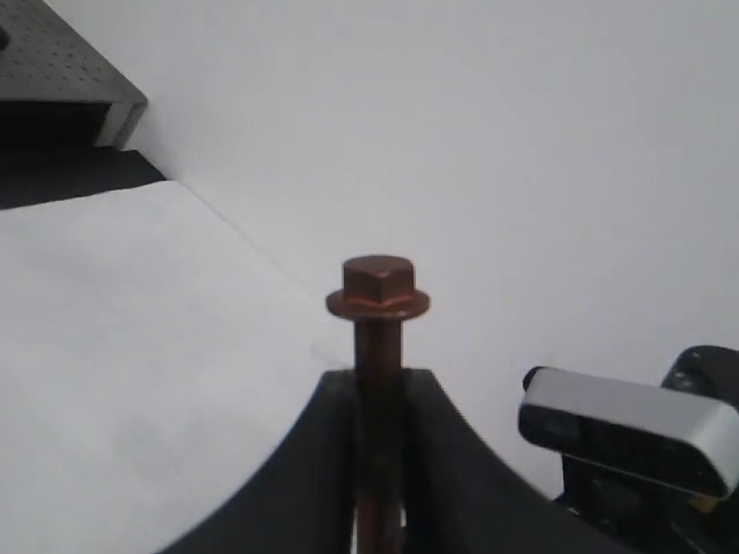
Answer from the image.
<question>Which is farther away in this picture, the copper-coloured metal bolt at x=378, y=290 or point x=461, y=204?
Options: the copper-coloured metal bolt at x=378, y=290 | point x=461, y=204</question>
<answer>point x=461, y=204</answer>
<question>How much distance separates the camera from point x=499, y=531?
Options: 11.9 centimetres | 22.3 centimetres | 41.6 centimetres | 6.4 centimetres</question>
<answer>6.4 centimetres</answer>
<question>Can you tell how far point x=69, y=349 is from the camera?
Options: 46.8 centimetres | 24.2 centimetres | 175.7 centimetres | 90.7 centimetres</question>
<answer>46.8 centimetres</answer>
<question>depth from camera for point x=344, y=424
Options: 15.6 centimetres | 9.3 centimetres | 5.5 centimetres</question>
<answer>9.3 centimetres</answer>
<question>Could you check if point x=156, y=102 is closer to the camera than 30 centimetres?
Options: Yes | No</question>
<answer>No</answer>
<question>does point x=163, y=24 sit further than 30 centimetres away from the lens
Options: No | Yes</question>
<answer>Yes</answer>
